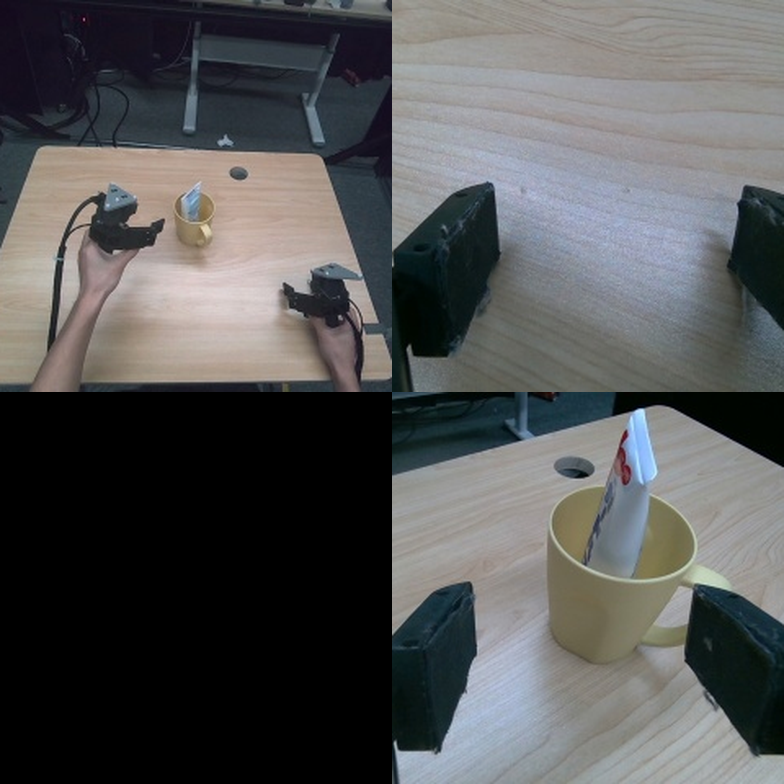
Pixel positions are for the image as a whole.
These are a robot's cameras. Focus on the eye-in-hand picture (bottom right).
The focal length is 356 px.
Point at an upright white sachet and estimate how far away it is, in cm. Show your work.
Location: (623, 497)
Opposite edges: (606, 574), (648, 429)
Apparent size = √((648 - 606)² + (574 - 429)²) = 151 px
True size ≈ 7.3 cm
Distance = focal length × true size / apparent size = 356 × 7.3 / 151 = 17.2 cm
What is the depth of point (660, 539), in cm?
24.0
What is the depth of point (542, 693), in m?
0.245
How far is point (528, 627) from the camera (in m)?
0.279
